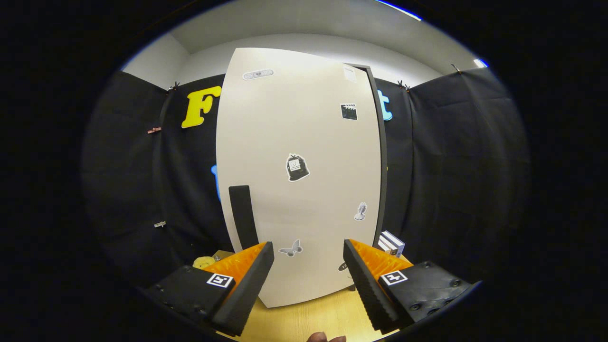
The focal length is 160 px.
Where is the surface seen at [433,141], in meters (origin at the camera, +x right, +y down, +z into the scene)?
(0.844, -0.276, 0.764)

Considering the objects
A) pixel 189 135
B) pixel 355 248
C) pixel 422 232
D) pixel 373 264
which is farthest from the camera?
pixel 422 232

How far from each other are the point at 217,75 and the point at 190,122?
0.38 meters

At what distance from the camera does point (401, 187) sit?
97.4 centimetres

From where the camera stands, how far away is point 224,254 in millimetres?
728

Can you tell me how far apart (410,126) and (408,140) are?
13.2 cm

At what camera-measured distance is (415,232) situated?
36.03 inches

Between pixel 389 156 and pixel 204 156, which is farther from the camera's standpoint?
pixel 389 156

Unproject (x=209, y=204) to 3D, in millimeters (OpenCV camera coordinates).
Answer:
(-538, 172, 722)

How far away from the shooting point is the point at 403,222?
1.03 m

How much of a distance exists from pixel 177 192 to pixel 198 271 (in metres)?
0.89

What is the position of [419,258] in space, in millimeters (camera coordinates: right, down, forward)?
(876, 735, 820)

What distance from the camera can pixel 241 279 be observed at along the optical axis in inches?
3.05

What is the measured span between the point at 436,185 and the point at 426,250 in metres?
0.57

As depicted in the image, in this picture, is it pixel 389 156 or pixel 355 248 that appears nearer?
pixel 355 248

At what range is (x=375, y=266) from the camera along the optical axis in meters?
0.09

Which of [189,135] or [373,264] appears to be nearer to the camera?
[373,264]

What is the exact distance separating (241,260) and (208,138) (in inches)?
32.11

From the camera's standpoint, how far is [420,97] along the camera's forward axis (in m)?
0.77

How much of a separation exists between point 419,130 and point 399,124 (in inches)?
6.69

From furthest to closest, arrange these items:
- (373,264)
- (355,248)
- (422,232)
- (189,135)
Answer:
(422,232) > (189,135) > (355,248) > (373,264)

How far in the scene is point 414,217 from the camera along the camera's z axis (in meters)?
0.94

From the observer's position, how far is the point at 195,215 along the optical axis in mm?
703
